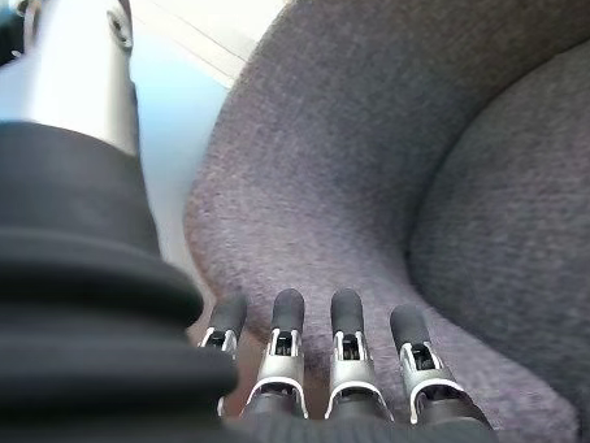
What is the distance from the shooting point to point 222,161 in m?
0.698

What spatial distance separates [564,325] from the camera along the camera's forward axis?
0.404m

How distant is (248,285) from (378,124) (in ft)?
1.406

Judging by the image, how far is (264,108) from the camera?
0.735m

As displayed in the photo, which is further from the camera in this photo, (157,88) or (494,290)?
(157,88)

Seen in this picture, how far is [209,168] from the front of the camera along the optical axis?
69.7 centimetres

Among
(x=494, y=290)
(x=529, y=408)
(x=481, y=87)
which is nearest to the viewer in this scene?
(x=529, y=408)

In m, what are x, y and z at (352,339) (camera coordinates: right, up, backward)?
(0.018, -0.037, -0.127)

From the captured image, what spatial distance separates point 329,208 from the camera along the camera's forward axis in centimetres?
67.1

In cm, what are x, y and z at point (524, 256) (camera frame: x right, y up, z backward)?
(27.3, -4.1, -48.1)

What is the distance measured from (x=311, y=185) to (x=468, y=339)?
35.2 cm

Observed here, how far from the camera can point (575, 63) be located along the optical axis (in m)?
0.574

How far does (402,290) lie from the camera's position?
0.561m

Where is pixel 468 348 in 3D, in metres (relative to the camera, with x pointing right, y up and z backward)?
(0.177, -0.129, -0.413)

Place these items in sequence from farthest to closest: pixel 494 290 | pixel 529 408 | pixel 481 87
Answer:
pixel 481 87 → pixel 494 290 → pixel 529 408

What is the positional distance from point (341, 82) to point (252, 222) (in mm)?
321

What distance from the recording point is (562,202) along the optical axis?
0.469 m

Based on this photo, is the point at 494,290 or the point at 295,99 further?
the point at 295,99

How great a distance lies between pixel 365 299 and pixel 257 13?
4.924 ft

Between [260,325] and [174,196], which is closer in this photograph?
[260,325]

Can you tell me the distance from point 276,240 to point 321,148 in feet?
0.778

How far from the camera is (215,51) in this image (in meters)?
1.598

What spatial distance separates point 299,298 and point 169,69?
0.730 m
